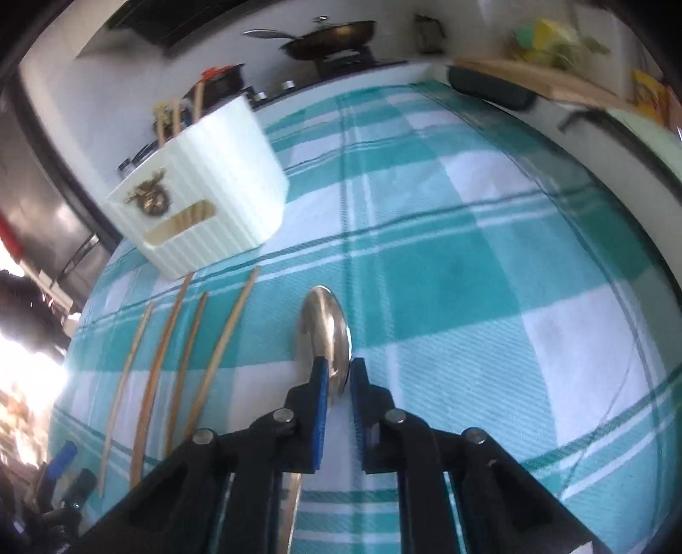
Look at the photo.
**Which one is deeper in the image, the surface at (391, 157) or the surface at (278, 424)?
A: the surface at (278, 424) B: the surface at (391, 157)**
B

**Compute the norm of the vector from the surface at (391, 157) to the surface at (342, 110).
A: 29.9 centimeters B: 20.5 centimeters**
A

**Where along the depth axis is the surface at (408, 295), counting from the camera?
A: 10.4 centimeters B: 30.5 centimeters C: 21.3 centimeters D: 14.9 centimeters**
D

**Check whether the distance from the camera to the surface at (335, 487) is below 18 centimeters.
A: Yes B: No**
A

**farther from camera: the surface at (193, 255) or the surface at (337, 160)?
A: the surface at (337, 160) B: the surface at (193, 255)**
A

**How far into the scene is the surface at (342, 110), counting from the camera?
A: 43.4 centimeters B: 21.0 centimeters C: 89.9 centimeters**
A

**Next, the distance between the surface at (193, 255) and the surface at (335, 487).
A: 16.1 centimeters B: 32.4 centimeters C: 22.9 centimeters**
C

